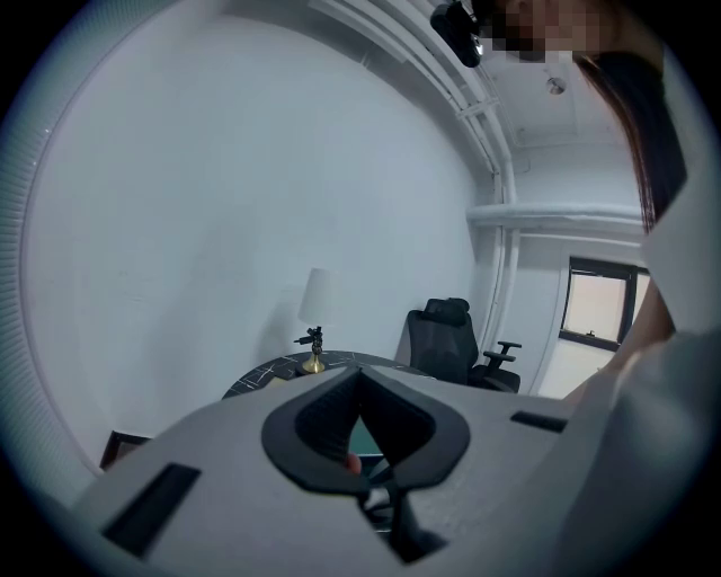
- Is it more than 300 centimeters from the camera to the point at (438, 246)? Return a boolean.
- False
